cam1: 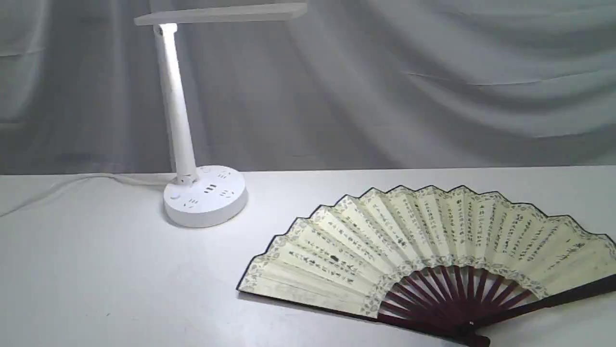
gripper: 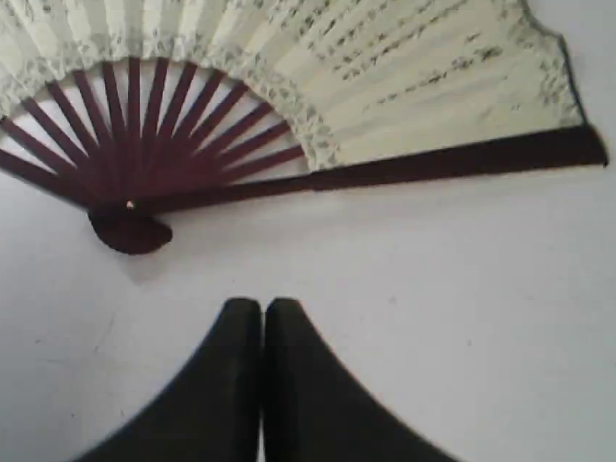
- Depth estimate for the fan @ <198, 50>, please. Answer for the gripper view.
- about 441 mm
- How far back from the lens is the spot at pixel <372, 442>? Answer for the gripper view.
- about 72 mm
